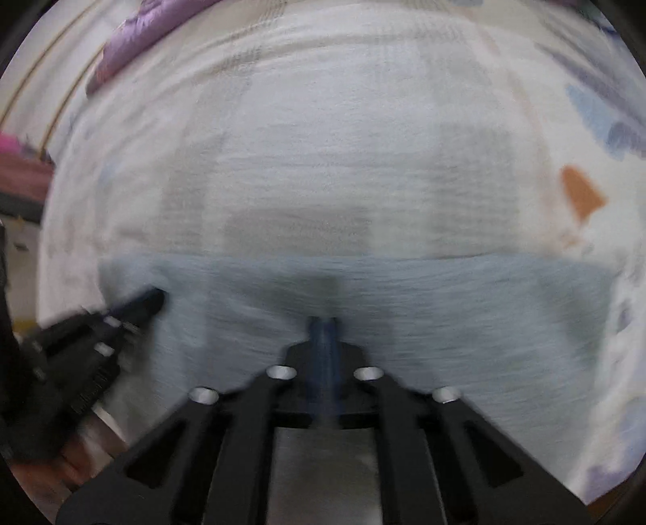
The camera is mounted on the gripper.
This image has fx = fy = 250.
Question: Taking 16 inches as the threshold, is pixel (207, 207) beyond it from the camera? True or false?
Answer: false

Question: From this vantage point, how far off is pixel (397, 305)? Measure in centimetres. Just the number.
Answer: 11.8

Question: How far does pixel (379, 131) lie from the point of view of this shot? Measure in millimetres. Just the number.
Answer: 150

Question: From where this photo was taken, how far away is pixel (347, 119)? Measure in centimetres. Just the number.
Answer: 15.9

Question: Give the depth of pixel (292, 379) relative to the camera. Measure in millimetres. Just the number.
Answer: 76

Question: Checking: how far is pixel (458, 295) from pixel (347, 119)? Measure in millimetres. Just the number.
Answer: 139

